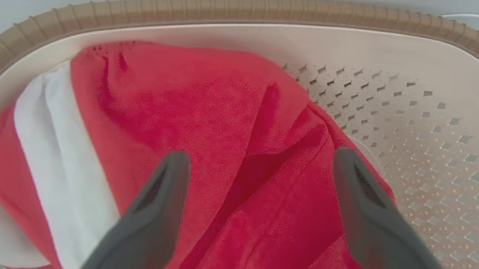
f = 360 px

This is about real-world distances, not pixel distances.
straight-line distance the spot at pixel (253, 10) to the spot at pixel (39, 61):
0.115 m
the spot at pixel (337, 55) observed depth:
0.236 m
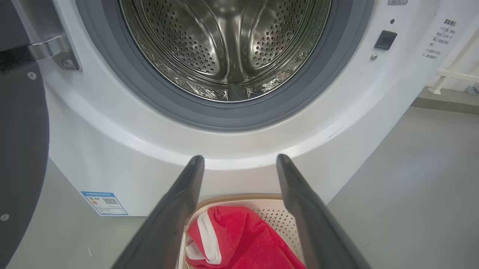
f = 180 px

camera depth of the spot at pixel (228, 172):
0.373 m
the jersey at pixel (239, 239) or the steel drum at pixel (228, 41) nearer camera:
the jersey
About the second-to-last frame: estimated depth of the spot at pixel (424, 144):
0.230 m
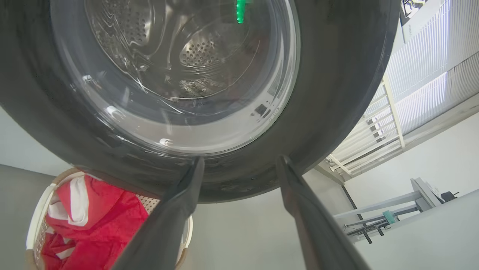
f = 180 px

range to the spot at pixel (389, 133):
2.159 m
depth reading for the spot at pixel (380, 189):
2.205 m
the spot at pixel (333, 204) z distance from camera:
1.919 m
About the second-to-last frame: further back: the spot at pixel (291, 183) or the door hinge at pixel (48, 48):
the door hinge at pixel (48, 48)
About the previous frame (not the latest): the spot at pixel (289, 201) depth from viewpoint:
0.083 m
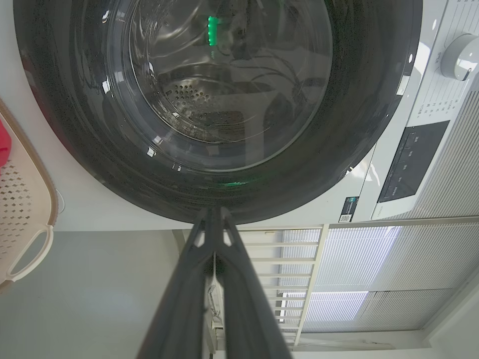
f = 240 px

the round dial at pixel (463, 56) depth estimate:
0.349 m
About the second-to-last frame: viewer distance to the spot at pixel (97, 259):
0.388 m
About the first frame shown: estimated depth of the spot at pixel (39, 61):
0.180 m
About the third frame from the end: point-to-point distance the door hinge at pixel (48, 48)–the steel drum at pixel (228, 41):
0.452 m
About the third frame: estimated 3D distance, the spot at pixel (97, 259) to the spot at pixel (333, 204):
2.045 m
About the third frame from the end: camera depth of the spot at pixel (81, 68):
0.232 m
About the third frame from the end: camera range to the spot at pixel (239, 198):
0.420 m
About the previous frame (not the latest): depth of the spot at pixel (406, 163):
2.140 m
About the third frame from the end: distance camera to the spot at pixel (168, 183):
0.382 m
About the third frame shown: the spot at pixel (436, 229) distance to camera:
0.965 m
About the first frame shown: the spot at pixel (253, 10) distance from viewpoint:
0.204 m
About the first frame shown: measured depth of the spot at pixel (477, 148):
0.200 m
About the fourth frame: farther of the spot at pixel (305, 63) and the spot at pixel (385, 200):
the spot at pixel (385, 200)
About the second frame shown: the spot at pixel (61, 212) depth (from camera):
0.484 m
